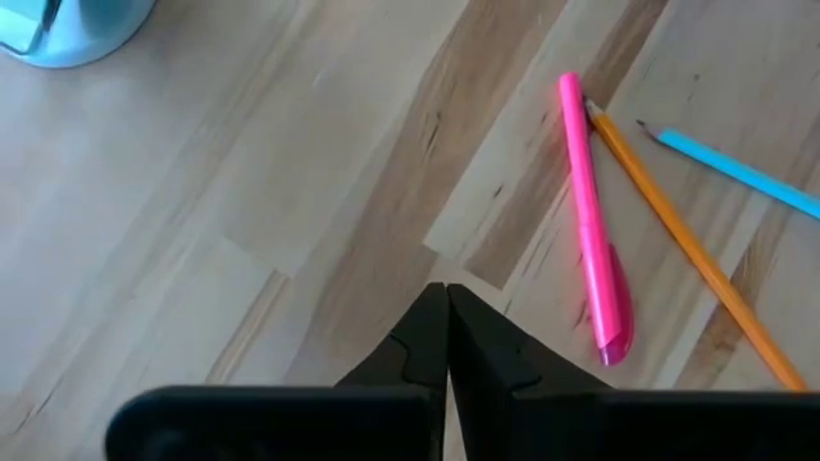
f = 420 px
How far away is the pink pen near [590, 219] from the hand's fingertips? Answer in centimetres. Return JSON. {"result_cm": 11.5}
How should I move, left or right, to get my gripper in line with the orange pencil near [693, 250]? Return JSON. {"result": "right"}
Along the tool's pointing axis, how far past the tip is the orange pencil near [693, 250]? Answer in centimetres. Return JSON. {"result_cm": 8.2}
